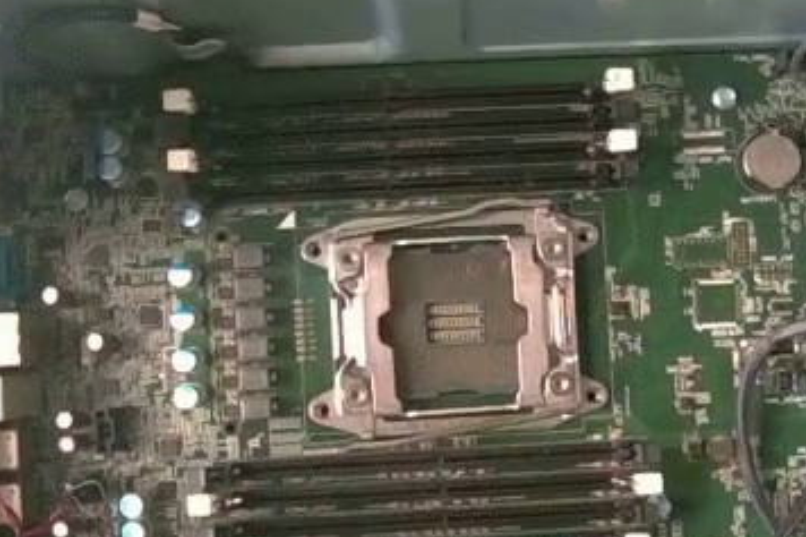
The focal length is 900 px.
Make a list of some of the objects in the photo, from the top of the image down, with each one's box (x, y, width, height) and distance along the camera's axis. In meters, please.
black RAM slot: [202, 88, 409, 48]; 0.310 m
black RAM slot: [199, 104, 412, 39]; 0.309 m
black RAM slot: [204, 131, 410, 43]; 0.310 m
black RAM slot: [199, 165, 428, 39]; 0.311 m
black RAM slot: [215, 467, 414, 41]; 0.307 m

